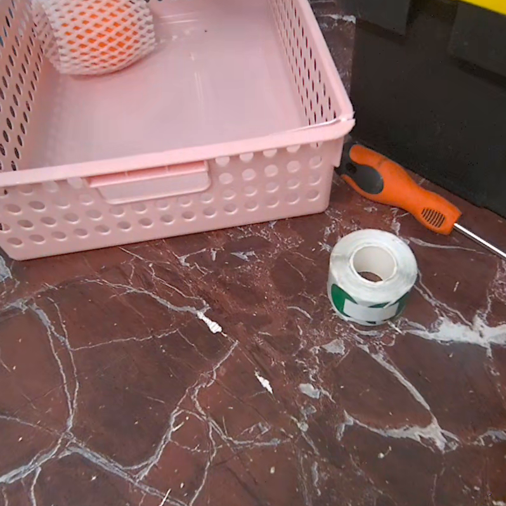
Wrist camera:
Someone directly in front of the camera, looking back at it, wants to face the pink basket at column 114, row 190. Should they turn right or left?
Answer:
right
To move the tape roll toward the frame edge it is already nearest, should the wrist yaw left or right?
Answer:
left
